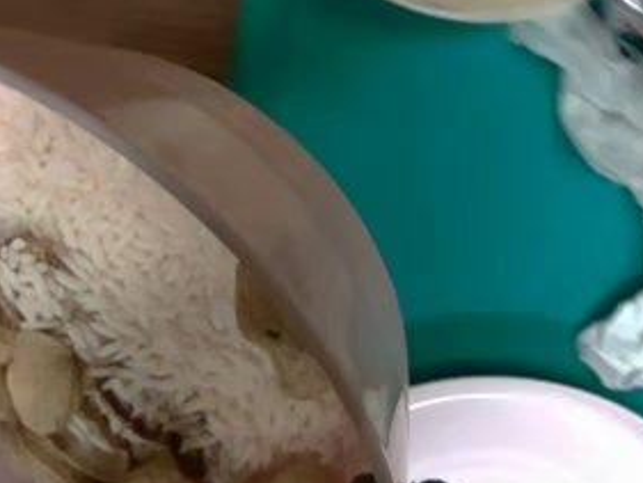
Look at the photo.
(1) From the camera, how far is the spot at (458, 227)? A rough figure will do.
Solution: 0.25 metres
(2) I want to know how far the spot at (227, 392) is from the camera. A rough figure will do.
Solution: 0.13 metres
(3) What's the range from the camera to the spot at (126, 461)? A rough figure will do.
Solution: 0.13 metres
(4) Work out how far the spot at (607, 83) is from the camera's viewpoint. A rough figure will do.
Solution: 0.22 metres
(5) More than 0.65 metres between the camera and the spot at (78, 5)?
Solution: no
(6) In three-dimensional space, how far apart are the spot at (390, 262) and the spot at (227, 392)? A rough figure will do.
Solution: 0.14 metres
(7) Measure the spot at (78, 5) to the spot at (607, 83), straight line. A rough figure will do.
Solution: 0.18 metres
